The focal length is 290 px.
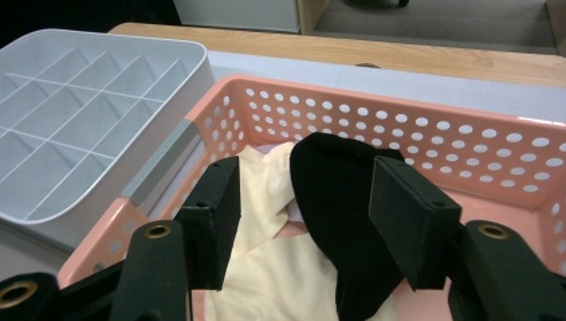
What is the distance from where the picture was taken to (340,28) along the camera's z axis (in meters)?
1.589

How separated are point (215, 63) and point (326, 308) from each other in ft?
1.222

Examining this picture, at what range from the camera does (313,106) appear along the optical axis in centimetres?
25.4

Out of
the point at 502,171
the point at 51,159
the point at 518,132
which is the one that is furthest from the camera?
the point at 51,159

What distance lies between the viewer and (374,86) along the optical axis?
1.179 ft

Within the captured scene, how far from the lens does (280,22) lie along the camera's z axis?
4.903 feet

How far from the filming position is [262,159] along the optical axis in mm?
278

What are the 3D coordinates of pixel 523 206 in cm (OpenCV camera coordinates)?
(19.5, 3.7, 23.5)

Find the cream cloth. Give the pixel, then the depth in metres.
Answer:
(260,266), 0.222 metres

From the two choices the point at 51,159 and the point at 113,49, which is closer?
the point at 51,159

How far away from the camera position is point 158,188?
0.715 feet

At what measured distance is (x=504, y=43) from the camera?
132.7cm

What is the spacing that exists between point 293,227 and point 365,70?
0.797 feet

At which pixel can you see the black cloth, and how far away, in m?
[341,200], 0.219 m

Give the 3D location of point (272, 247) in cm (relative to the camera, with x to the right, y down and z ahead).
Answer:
(-0.8, 6.8, 22.7)

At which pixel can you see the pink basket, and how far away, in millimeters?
(427, 133), 227 millimeters

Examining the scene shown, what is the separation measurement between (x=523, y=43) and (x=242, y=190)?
1.632 metres

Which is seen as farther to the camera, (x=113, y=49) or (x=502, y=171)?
(x=113, y=49)

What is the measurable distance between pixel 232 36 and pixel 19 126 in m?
0.339

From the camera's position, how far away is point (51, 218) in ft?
0.658
